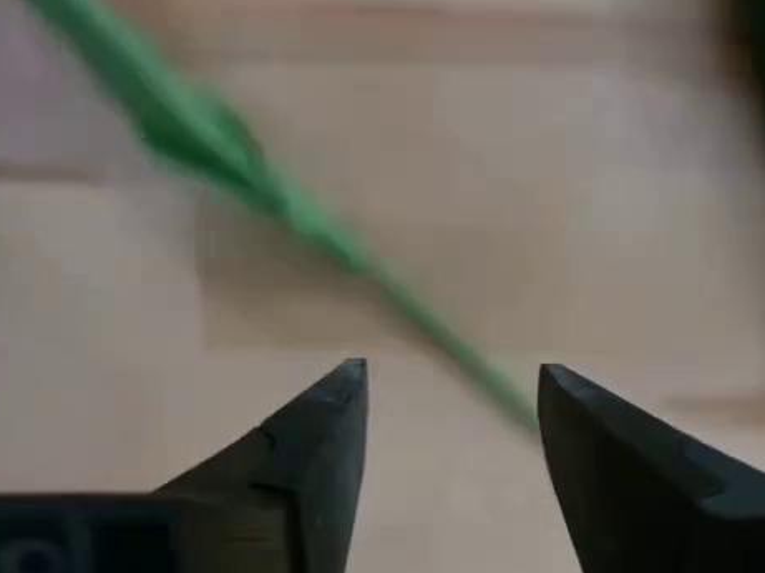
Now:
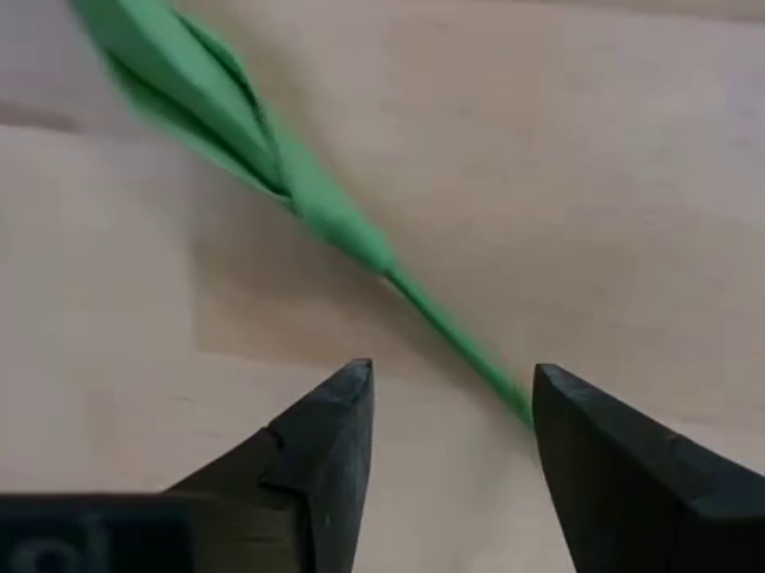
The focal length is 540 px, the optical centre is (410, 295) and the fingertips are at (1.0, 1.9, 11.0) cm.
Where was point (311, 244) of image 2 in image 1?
[300, 254]
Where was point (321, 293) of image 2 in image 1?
[311, 291]
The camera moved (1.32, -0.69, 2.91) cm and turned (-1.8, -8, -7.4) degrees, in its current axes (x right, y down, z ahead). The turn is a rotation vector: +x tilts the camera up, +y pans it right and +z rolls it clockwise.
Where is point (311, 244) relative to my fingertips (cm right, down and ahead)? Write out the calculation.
In image 1: (300, 254)
Lens distortion: small
Without the rotation = (300, 254) rotated by (1.8, 8, 7.4) degrees = (384, 229)
Disparity in x = 384 − 311 = 73 px
Pixels from centre = 384 − 410 = -26 px
Depth = (focal length × move right − pixels from centre × move ahead) ÷ disparity = (540 × 1.32 − (-26) × 2.91) ÷ 73 = (712.8 − (-75.66)) ÷ 73 = 788.46 ÷ 73 = 10.8 cm
Right of the camera = (x − centre x) × depth ÷ focal length = (311 − 410) × 10.8 ÷ 540 = -2.0 cm
Down from the camera = (y − centre y) × depth ÷ focal length = (244 − 295) × 10.8 ÷ 540 = -1.0 cm
From the fingertips = (right, down, depth) − fingertips = (-2.0, -1.0, 10.8) − (1.0, 1.9, 11.0) = (-3.0, -2.9, -0.2) cm
Between the fingers? no
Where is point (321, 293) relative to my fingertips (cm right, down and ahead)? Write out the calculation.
In image 1: (311, 291)
Lens distortion: small
Without the rotation = (311, 291) rotated by (1.8, 8, 7.4) degrees = (390, 267)
Disparity in x = 390 − 321 = 69 px
Pixels from centre = 390 − 410 = -20 px
Depth = (focal length × move right − pixels from centre × move ahead) ÷ disparity = (540 × 1.32 − (-20) × 2.91) ÷ 69 = (712.8 − (-58.2)) ÷ 69 = 771 ÷ 69 = 11.2 cm
Right of the camera = (x − centre x) × depth ÷ focal length = (321 − 410) × 11.2 ÷ 540 = -1.8 cm
Down from the camera = (y − centre y) × depth ÷ focal length = (293 − 295) × 11.2 ÷ 540 = 0.0 cm
From the fingertips = (right, down, depth) − fingertips = (-1.8, 0.0, 11.2) − (1.0, 1.9, 11.0) = (-2.8, -1.9, 0.2) cm
Between the fingers? maybe
